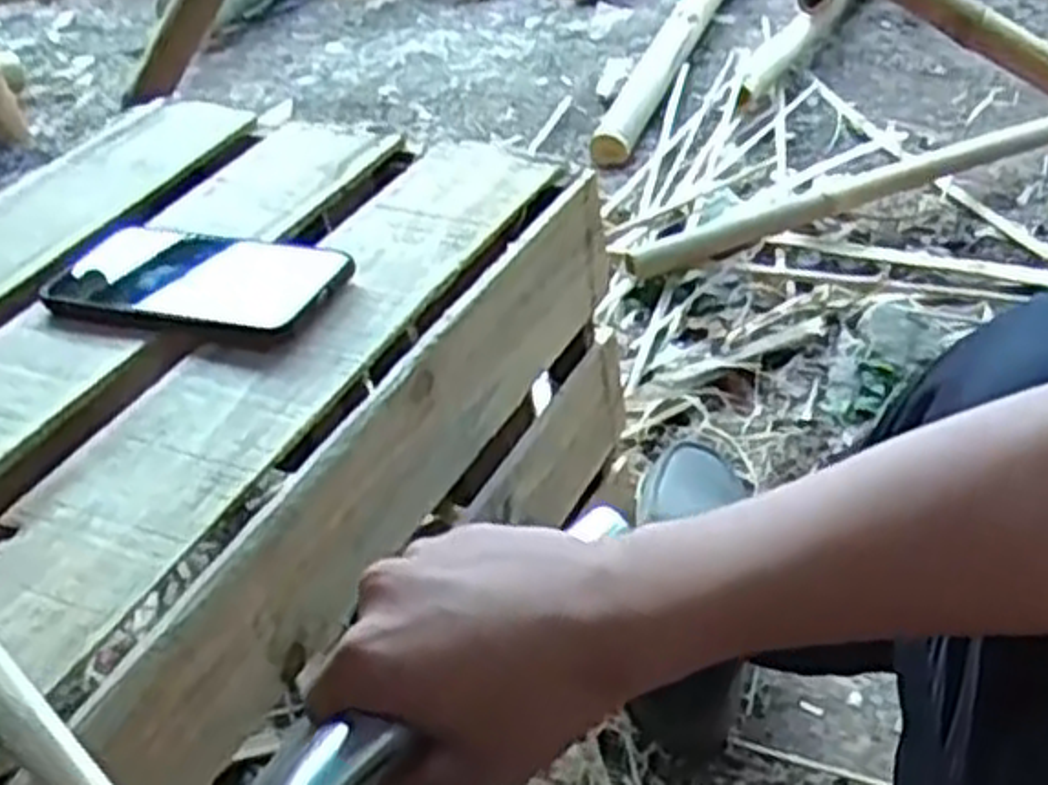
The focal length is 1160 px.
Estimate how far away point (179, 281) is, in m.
0.629
